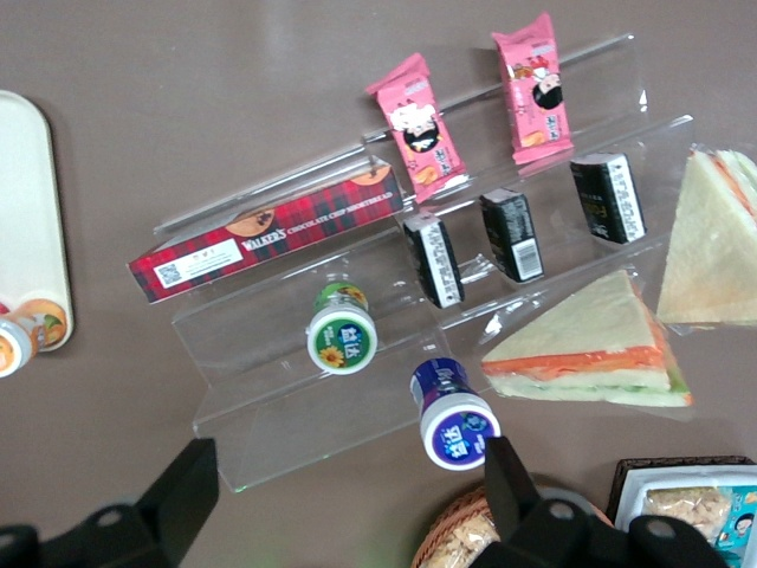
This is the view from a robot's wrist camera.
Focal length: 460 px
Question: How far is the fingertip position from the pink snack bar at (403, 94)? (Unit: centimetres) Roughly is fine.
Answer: 34cm

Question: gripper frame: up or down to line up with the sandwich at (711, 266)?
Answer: up

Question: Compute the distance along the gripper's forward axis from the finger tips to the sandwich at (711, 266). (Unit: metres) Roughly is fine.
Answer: 0.19m

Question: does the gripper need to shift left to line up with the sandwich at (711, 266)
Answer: no

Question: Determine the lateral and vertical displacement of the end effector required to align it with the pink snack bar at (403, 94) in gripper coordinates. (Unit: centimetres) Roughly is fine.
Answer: right by 3cm, up by 19cm

